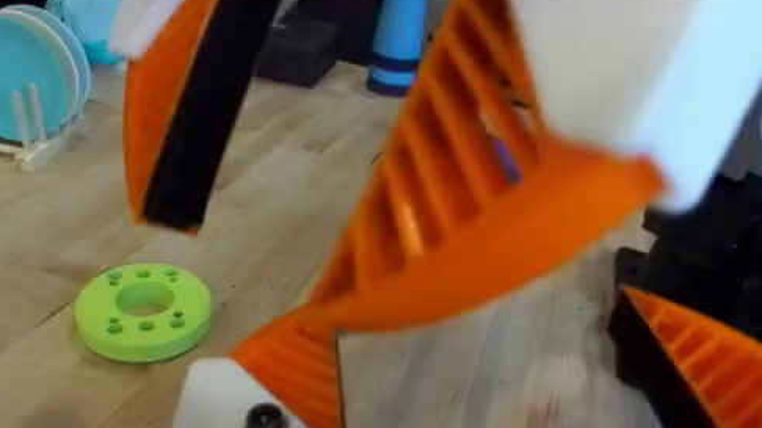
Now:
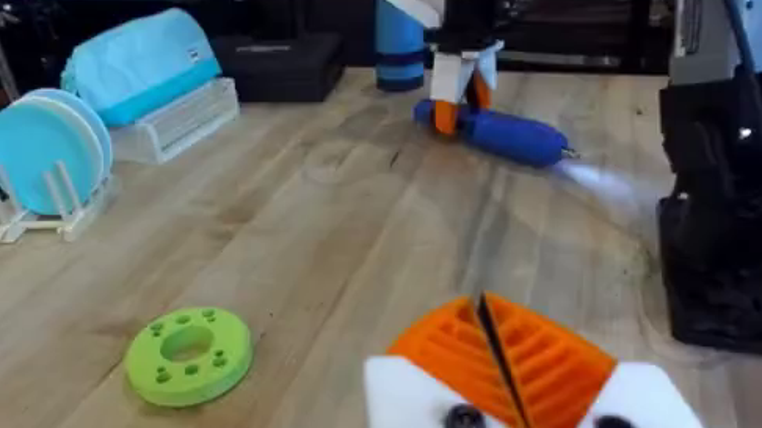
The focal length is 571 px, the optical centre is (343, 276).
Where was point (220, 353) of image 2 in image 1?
[179, 315]
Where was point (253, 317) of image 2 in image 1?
[215, 285]
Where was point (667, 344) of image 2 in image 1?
[610, 382]
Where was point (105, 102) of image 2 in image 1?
[90, 35]
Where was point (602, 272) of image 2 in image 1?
[559, 304]
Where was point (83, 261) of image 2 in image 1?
[39, 194]
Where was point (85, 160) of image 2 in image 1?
[60, 90]
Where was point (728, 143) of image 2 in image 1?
moved
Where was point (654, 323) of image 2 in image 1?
[601, 361]
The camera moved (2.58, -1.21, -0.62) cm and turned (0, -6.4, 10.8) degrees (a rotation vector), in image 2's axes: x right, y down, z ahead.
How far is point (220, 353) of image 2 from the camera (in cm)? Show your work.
Match in image 1: (179, 315)
Lens distortion: small
With the camera's turn undone = (179, 315) rotated by (0, 6.4, -10.8) degrees = (256, 337)
Parallax in x = 256 − 220 = 36 px
Pixels from centre = 256 − 343 = -87 px
Depth = (focal length × move right − pixels from centre × move ahead) ÷ parallax = (571 × 2.58 − (-87) × (-0.62)) ÷ 36 = (1473.18 − 53.94) ÷ 36 = 1419.24 ÷ 36 = 39.4 cm
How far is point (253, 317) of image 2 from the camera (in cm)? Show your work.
Match in image 1: (215, 285)
Lens distortion: small
With the camera's turn undone = (215, 285) rotated by (0, 6.4, -10.8) degrees = (284, 302)
Parallax in x = 284 − 253 = 31 px
Pixels from centre = 284 − 343 = -59 px
Depth = (focal length × move right − pixels from centre × move ahead) ÷ parallax = (571 × 2.58 − (-59) × (-0.62)) ÷ 31 = (1473.18 − 36.58) ÷ 31 = 1436.6 ÷ 31 = 46.3 cm
